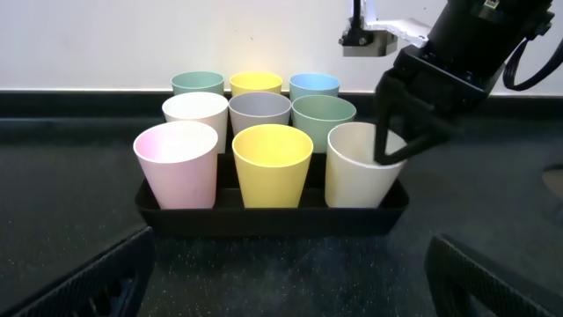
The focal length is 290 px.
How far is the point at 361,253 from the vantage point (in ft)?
0.93

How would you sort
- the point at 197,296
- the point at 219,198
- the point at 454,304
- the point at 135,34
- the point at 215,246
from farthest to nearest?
the point at 135,34
the point at 219,198
the point at 215,246
the point at 197,296
the point at 454,304

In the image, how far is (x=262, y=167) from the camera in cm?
25.1

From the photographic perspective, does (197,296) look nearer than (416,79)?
No

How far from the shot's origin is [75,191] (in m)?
0.35

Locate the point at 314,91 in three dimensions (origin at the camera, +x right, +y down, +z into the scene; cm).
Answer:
(5.5, -9.6, 40.1)

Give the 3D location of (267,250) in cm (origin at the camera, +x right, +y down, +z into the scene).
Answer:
(-0.7, 9.1, 28.3)

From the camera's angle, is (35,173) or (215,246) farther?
(35,173)

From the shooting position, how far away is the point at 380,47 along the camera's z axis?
0.819 ft

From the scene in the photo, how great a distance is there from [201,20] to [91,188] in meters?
0.32

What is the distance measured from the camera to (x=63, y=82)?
518mm

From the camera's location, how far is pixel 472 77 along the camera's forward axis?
0.643ft

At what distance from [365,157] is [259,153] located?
113 mm

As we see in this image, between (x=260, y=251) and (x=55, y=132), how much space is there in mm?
435

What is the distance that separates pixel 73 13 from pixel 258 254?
19.41 inches

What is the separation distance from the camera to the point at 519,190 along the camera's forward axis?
375 mm

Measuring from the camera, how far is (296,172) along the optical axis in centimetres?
26.2
